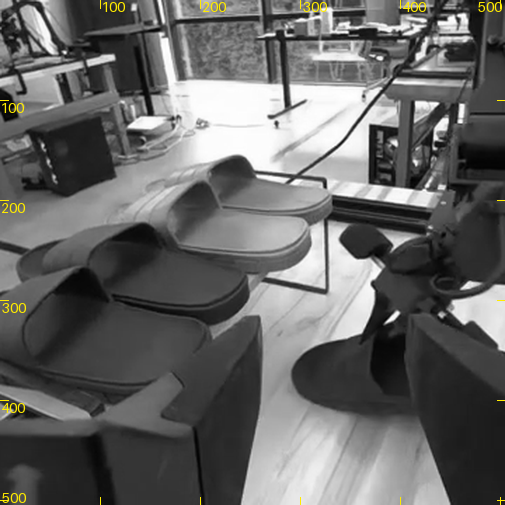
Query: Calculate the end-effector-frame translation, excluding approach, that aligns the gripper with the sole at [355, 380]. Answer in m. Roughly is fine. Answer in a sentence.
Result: Lining the jaws up with the sole at [355, 380] requires a translation of 0.05 m to the right and 0.23 m down.
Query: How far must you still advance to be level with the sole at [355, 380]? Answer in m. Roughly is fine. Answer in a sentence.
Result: For the fingertips to be even with the sole at [355, 380], the arm must advance 0.31 m.
